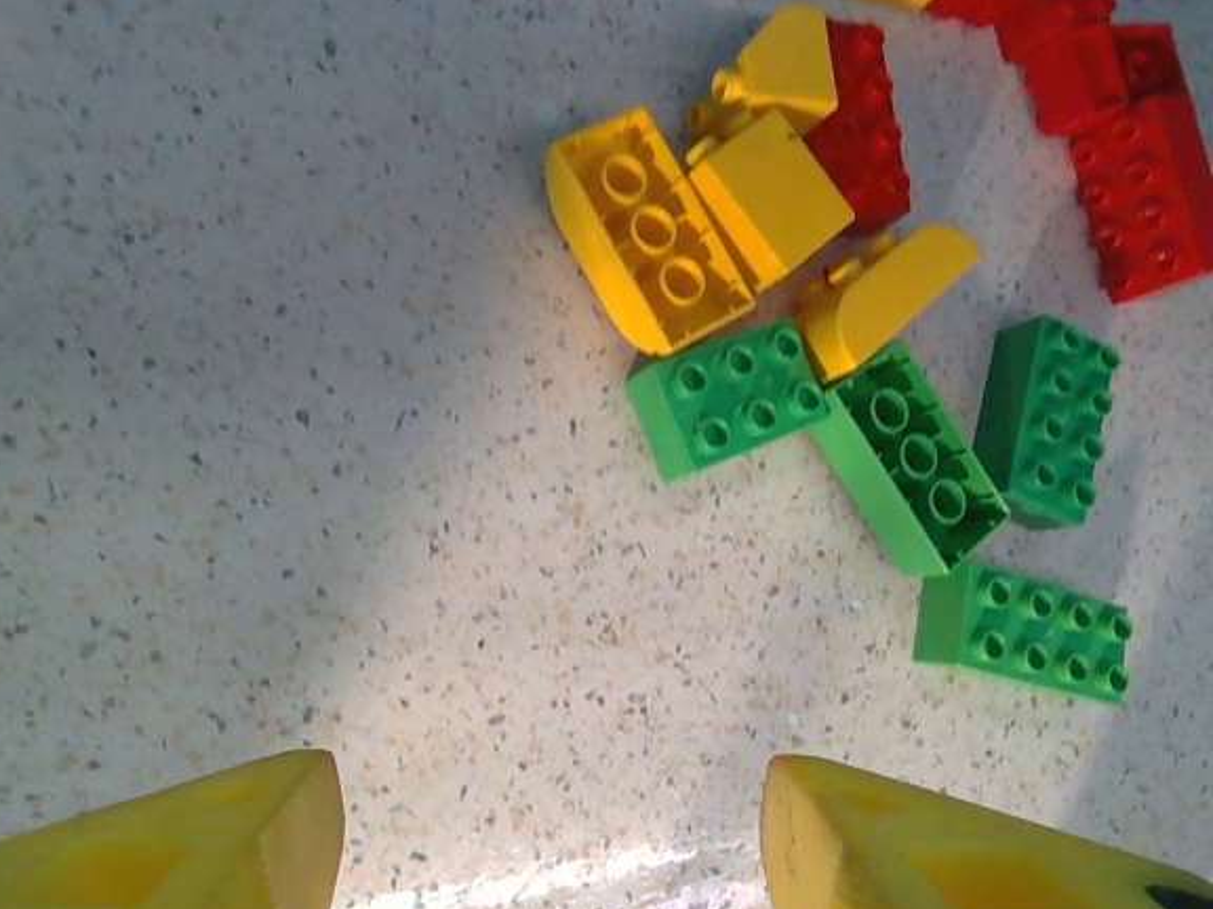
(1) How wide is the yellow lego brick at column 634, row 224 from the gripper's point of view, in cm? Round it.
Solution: 4 centimetres
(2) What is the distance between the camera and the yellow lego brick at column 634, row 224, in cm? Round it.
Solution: 22 centimetres
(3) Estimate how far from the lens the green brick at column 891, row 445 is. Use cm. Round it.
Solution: 24 centimetres
